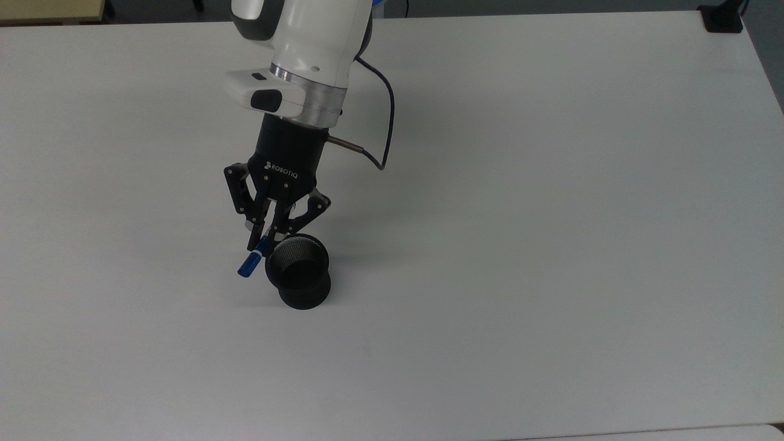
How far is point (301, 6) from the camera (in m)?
0.555
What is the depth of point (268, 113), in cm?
62.1
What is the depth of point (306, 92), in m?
0.575
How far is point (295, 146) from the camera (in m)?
0.604
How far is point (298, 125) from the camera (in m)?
0.641
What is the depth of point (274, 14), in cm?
57.9
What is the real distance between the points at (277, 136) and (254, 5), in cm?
14.2
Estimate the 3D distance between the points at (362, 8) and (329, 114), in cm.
11.6
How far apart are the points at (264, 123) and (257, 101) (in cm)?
5.7
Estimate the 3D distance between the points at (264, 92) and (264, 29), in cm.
8.3
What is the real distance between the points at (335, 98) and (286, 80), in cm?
5.6
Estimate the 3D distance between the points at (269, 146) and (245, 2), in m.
0.160
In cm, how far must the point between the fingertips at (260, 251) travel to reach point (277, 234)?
3.8
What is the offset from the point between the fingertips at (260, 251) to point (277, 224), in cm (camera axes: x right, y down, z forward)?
2.8, -3.4, -2.8
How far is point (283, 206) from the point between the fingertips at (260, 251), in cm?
7.9
